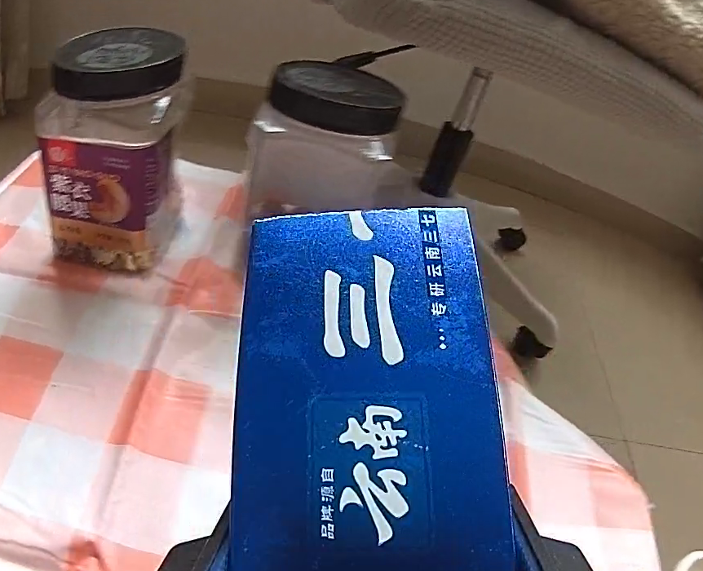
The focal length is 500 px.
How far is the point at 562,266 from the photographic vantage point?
3.508 ft

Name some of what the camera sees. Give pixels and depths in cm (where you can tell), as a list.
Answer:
- blue box [373, 439]: 9.4 cm
- checked tablecloth [3, 422]: 25.2 cm
- purple-label nut jar [112, 160]: 29.9 cm
- clear jar [324, 148]

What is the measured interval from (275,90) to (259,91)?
0.942 m

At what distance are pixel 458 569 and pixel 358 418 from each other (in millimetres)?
36

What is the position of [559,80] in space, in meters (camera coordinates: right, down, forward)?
(0.176, -0.186, 0.388)

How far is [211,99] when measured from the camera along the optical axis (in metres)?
1.183

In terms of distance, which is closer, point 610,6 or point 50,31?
point 610,6

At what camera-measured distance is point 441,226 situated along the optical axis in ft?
0.410

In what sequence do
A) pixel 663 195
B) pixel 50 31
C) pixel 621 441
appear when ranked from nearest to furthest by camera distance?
pixel 621 441
pixel 50 31
pixel 663 195

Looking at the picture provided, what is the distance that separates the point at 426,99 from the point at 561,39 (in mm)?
849

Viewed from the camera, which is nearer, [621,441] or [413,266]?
[413,266]

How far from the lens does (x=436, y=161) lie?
751mm

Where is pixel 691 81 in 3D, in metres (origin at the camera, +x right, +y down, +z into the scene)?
(0.352, -0.239, 0.418)

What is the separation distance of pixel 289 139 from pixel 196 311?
0.136 metres

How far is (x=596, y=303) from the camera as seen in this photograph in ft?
3.288

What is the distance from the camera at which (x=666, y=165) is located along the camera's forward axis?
1195 millimetres

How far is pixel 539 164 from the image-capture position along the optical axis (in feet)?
4.095

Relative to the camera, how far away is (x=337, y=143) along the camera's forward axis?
0.316m
